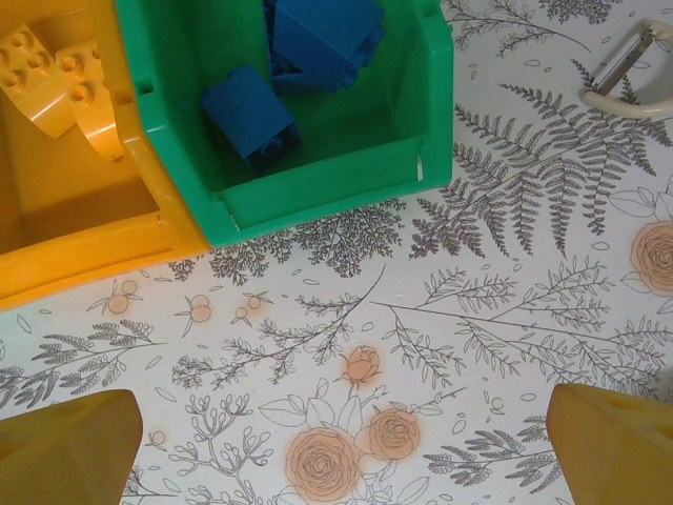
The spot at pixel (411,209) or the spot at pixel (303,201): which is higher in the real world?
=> The spot at pixel (303,201) is higher.
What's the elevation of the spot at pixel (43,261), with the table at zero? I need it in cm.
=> Its height is 4 cm.
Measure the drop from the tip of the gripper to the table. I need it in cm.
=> The tips are 13 cm up.
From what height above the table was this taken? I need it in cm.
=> It's 22 cm up.
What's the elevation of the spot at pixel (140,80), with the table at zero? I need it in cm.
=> It's 8 cm up.
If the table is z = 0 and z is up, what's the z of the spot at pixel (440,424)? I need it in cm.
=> It's 0 cm up.
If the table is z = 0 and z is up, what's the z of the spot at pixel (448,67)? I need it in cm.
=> Its height is 7 cm.
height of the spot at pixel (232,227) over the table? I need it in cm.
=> It's 4 cm up.
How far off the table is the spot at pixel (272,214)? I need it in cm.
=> Its height is 4 cm.
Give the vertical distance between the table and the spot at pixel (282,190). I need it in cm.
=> Its height is 4 cm.
